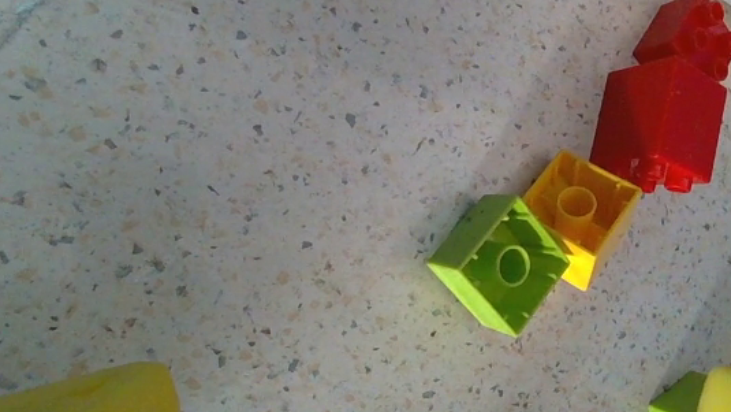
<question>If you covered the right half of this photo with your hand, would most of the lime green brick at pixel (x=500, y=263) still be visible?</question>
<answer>no</answer>
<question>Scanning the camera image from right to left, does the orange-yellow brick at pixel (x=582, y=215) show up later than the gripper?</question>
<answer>no</answer>
